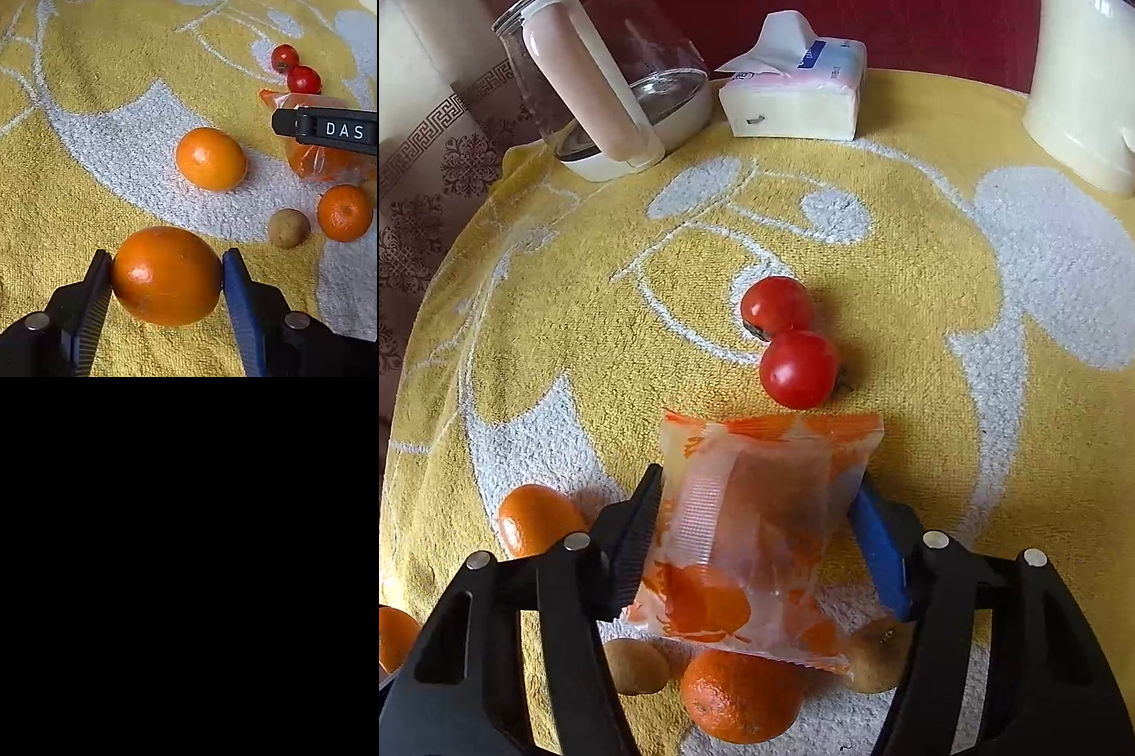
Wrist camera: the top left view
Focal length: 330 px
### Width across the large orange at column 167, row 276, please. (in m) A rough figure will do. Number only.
0.04

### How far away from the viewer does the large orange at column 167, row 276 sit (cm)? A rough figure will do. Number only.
10

